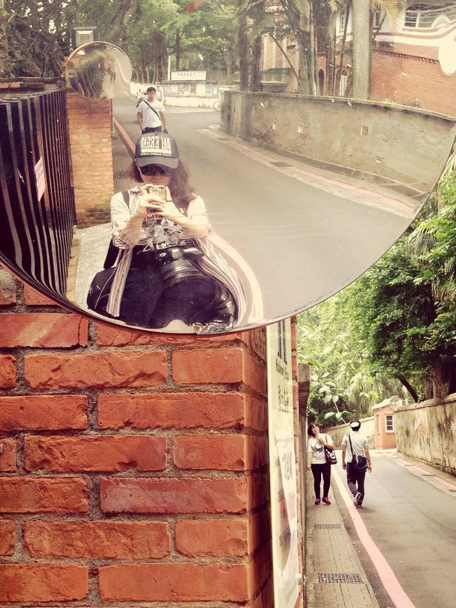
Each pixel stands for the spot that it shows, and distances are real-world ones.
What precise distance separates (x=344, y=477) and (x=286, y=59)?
94.0 feet

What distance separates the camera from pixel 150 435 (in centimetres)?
174

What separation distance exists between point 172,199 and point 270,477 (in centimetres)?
108

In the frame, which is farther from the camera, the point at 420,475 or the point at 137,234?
the point at 420,475

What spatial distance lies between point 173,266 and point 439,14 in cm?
47

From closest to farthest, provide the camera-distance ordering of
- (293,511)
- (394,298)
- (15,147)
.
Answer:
(15,147)
(293,511)
(394,298)

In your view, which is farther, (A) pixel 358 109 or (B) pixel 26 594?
(B) pixel 26 594

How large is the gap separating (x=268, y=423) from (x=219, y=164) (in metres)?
1.19

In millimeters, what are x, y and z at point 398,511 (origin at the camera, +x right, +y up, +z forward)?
(3551, -4339, 16565)

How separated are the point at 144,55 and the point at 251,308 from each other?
35 centimetres

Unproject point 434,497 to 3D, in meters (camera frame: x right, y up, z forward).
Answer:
(4.89, -4.60, 18.94)

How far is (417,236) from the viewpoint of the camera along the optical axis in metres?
19.4

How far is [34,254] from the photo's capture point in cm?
102

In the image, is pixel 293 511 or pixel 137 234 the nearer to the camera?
pixel 137 234

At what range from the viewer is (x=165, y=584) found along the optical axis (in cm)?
167

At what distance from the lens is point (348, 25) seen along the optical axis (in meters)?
1.03

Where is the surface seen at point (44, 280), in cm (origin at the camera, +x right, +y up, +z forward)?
(-24, 3, 104)

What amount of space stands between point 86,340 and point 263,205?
0.83 m

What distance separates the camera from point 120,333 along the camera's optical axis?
5.85 ft

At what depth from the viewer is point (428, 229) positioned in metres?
16.3

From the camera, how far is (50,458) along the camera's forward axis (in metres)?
1.73

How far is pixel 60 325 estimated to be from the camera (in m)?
1.77

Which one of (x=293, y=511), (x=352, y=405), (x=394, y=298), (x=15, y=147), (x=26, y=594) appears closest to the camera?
(x=15, y=147)
